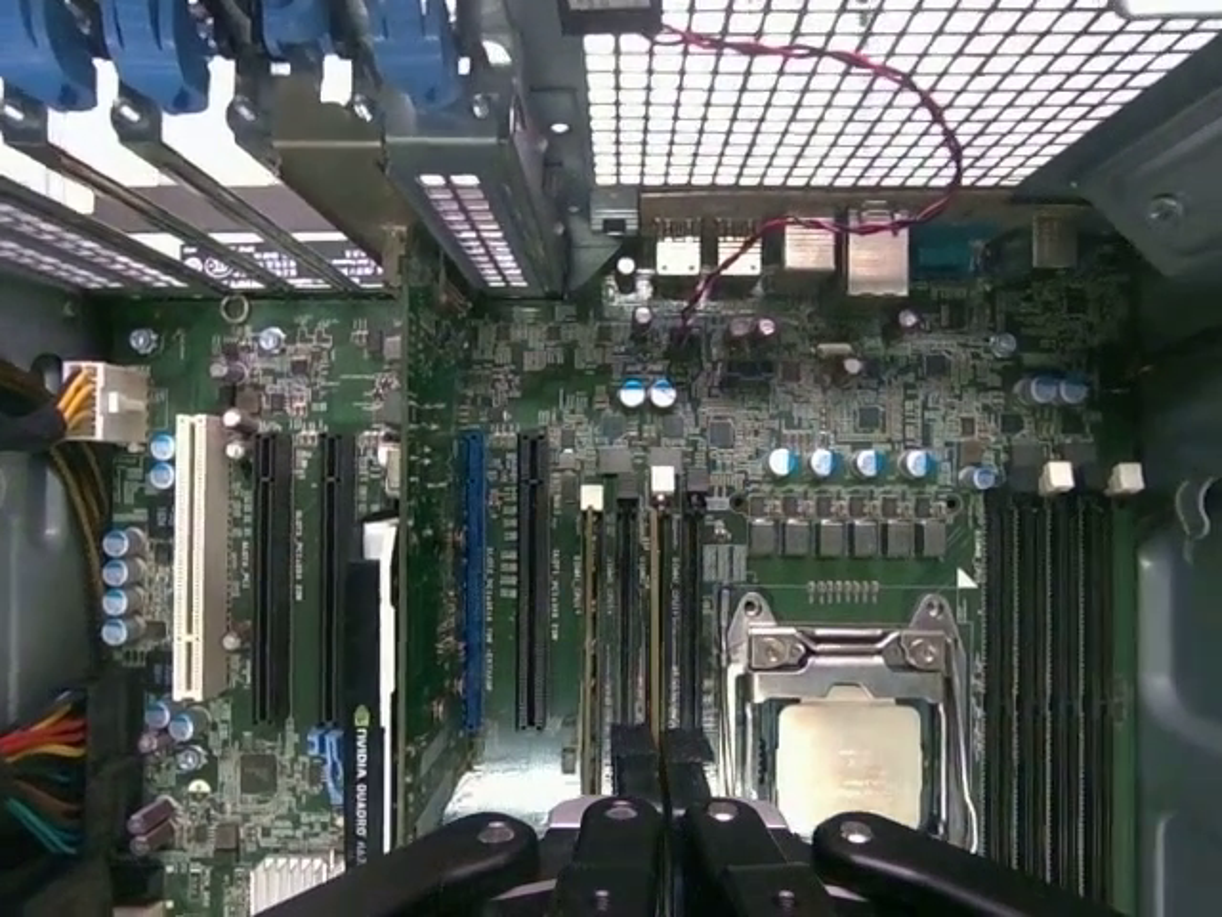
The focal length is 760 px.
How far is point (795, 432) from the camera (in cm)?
23.6
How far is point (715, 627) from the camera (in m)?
0.234
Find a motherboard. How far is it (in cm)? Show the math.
Pixel: (604, 511)
Edge pixels: (112, 591), (1129, 567)
Size in the image = sqrt((1129 - 112)^2 + (591 - 567)^2) = 1017 px
Actual size: about 31.4 cm
Depth = focal length * actual size / size in the image = 760 * 31.4 / 1017 = 23.5 cm
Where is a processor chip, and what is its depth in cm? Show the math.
Pixel: (850, 755)
Edge pixels: (776, 769), (923, 759)
Size in the image = sqrt((923 - 776)^2 + (769 - 759)^2) = 147 px
Actual size: about 4.4 cm
Depth = focal length * actual size / size in the image = 760 * 4.4 / 147 = 22.7 cm
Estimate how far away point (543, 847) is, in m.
0.112
